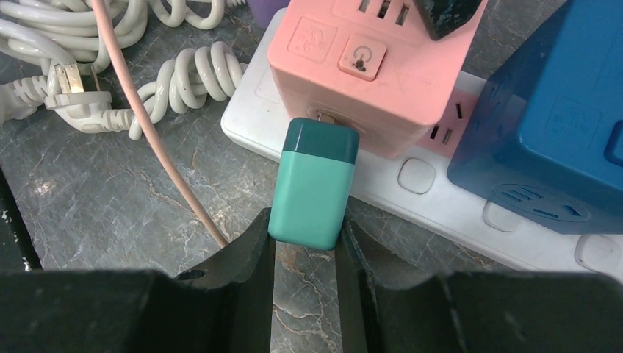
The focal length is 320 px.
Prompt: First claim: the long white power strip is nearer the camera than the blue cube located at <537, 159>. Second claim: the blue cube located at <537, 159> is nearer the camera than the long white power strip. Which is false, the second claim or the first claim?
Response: The first claim.

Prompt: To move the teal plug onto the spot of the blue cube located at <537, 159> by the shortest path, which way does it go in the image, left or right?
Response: Right.

